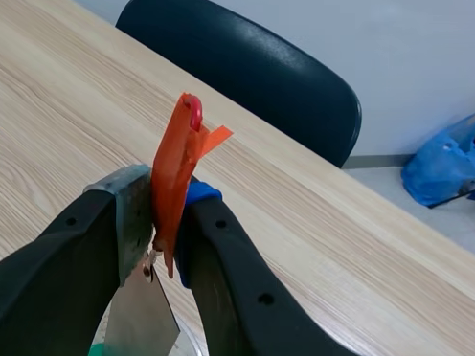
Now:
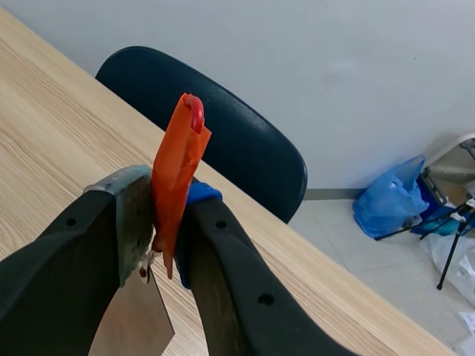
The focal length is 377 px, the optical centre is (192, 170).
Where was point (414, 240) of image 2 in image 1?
[472, 207]
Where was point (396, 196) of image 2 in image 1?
[452, 159]
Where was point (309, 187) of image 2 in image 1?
[353, 154]
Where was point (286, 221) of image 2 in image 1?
[340, 164]
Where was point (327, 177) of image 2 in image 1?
[371, 142]
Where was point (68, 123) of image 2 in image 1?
[87, 70]
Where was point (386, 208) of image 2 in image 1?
[440, 172]
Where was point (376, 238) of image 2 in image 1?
[430, 206]
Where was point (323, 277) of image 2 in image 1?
[387, 224]
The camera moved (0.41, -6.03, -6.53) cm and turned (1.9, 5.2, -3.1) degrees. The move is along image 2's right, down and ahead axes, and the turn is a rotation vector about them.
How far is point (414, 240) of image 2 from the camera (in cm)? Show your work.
Same point in image 1: (472, 207)
Lens distortion: too large to triangulate
Depth ≈ 200.4 cm
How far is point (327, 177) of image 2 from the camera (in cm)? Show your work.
Same point in image 1: (371, 142)
Lens distortion: small
Corrected for the turn = (371, 142) rotated by (-1.9, -5.2, 3.1) degrees = (331, 164)
Shift in y = 164 - 177 = -13 px
Pixels from centre = 164 - 170 = -6 px
Depth = (focal length · move down - pixels from centre · move ahead) / shift = (377 · (-6.03) - (-6) · (-6.53)) / (-13) = (-2273.31 - 39.18) / (-13) = -2312.49 / (-13) = 177.9 cm
